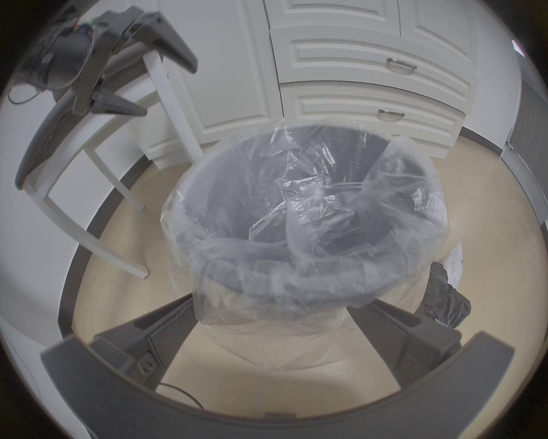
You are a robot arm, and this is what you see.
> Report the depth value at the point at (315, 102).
Its depth is about 0.416 m.
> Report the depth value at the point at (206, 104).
Its depth is about 0.446 m.
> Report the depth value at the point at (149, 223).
Its depth is about 0.479 m.
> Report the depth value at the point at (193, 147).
Its depth is about 0.252 m.
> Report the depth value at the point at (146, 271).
Its depth is about 0.344 m.
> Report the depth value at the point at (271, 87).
Its depth is about 0.391 m.
